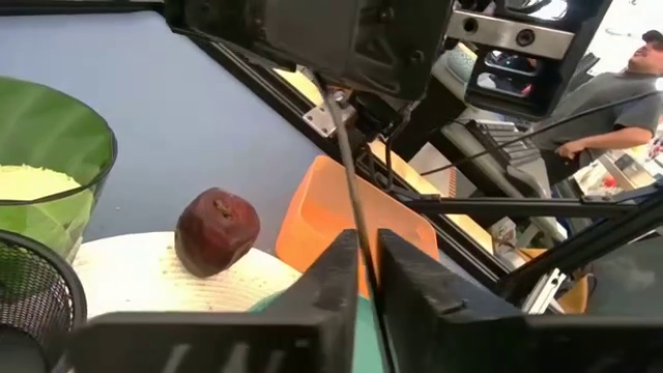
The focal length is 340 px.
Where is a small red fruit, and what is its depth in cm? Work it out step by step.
Pixel: (217, 230)
Edges: (182, 264), (246, 200)
Span in the image = √((246 − 182)² + (264 − 200)²) = 91 px
True span ≈ 7.0 cm
Depth = focal length × true span ÷ span in the image = 340 × 7.0 ÷ 91 = 26.2 cm
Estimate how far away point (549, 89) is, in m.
0.133
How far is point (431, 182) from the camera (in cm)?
70.9
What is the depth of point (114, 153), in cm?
18.7
